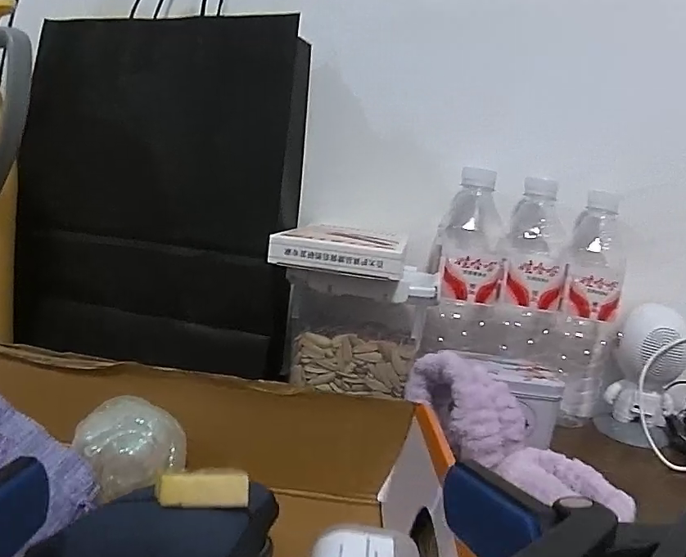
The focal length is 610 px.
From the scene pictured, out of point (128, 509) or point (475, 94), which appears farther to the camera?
point (475, 94)

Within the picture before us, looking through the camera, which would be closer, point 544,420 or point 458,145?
point 544,420

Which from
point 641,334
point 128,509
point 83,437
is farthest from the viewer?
point 641,334

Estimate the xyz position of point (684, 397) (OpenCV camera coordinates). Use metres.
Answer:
(0.358, 0.114, 0.550)

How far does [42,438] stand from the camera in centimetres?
25.6

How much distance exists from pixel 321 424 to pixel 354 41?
0.390 m

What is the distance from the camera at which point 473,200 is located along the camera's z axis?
55.7 cm

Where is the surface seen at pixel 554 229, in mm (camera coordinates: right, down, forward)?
(201, -48, 552)

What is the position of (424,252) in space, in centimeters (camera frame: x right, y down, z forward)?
(8.0, -2.6, 59.3)

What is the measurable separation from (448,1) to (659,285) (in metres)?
0.357

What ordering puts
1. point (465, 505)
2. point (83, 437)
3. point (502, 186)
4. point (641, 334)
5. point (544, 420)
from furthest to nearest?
point (502, 186), point (641, 334), point (544, 420), point (83, 437), point (465, 505)

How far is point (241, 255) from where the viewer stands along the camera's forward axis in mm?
483

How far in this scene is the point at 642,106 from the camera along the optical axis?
55.8cm

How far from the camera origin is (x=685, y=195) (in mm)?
567

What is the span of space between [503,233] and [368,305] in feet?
0.564

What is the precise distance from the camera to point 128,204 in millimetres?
495

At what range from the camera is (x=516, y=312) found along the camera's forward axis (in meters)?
0.541

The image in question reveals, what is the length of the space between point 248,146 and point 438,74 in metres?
0.217

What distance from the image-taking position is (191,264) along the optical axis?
490 millimetres

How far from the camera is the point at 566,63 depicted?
22.00 inches

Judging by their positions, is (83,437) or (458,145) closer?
(83,437)

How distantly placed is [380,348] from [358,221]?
6.42 inches

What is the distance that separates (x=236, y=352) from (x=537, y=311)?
273 millimetres
